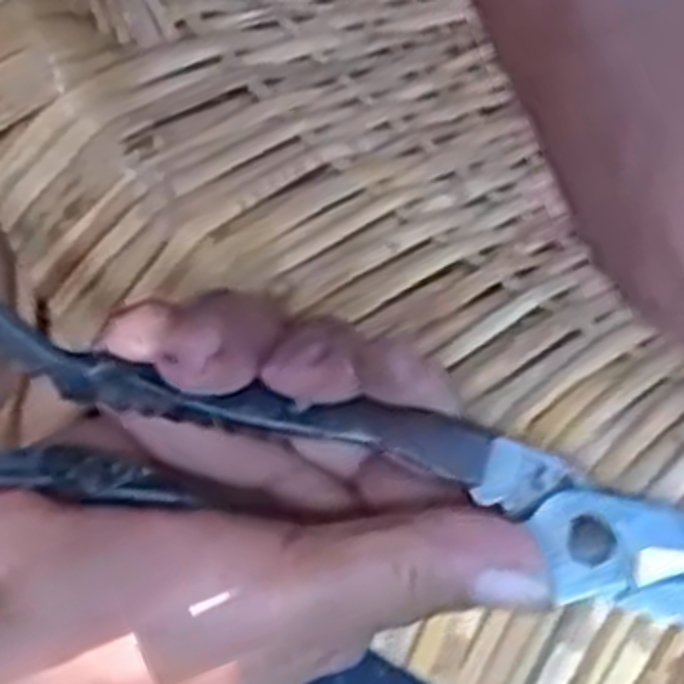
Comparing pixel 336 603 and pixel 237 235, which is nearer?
pixel 336 603

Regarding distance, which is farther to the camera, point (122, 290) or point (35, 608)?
point (122, 290)

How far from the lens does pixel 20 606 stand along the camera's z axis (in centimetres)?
25.8

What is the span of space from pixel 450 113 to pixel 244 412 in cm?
18.9

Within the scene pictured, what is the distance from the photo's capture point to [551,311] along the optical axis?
359 millimetres

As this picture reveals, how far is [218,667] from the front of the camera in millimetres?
255

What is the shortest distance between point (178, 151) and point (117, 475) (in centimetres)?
10.8

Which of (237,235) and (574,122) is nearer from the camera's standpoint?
(574,122)

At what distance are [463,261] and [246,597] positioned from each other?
14.6cm

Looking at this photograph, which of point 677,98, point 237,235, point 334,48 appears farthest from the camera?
point 334,48

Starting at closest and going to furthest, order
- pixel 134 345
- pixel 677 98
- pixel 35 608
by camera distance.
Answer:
pixel 677 98
pixel 35 608
pixel 134 345

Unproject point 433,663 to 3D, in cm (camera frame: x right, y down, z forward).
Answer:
(2.4, 8.3, 33.1)

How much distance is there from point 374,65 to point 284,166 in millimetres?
82

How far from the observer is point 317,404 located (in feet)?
0.930

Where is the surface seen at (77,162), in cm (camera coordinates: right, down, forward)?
(-7.0, -4.7, 34.8)

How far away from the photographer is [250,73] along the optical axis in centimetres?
39.1

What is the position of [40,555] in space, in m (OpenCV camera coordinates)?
(-0.062, 0.044, 0.266)

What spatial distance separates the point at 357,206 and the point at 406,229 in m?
0.015

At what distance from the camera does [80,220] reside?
1.165 feet

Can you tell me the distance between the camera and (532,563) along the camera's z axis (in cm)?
26.2

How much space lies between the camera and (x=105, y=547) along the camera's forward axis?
0.263m

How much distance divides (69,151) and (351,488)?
0.406 feet

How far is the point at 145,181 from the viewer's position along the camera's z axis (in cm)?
34.7
